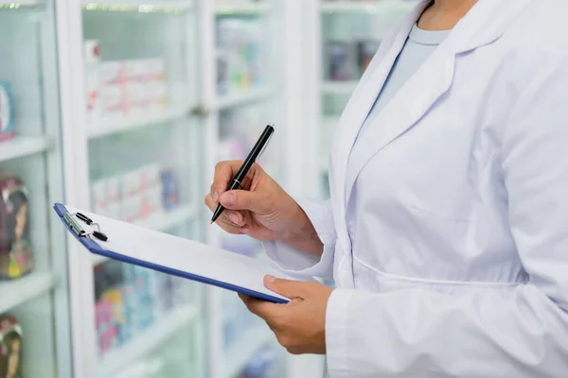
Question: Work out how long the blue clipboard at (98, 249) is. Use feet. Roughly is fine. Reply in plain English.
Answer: Tip to tip, the blue clipboard at (98, 249) measures about 1 foot.

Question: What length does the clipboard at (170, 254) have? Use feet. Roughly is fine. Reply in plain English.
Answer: Physically, the clipboard at (170, 254) is about 1 foot in length.

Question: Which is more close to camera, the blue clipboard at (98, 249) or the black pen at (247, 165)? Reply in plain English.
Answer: Of the blue clipboard at (98, 249) and the black pen at (247, 165), the shallower in depth is the blue clipboard.

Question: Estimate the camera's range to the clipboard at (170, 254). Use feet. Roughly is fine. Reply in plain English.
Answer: The z-distance from the camera to the clipboard at (170, 254) is 4 feet.

